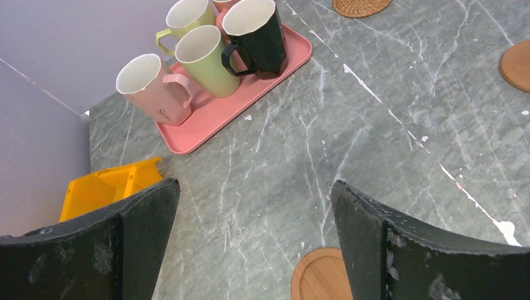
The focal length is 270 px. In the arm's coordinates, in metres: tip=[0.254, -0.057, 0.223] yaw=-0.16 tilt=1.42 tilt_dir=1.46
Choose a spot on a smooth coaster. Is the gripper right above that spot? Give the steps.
Smooth coaster: pixel (319, 274)
Spot straight below the gripper: (314, 249)
Offset right in the image ≈ 0.003 m
Offset up in the image ≈ -0.028 m
Image right, in the arm's axes = (cos(yaw), sin(yaw)) = (cos(-0.16), sin(-0.16)) = (0.987, -0.159)
Image up, in the arm's axes = (-sin(yaw), cos(yaw)) = (0.159, 0.987)
Move = offset right × image right + offset up × image up = 0.003 × (0.987, -0.159) + (-0.028) × (0.159, 0.987) = (-0.001, -0.028) m
New position = tip + move = (0.254, -0.057) + (-0.001, -0.028) = (0.253, -0.085) m
Distance to move = √((-0.001)² + (-0.028)²) = 0.028 m
Lined up (within 0.02 m)? 0.028 ≥ 0.02, so no
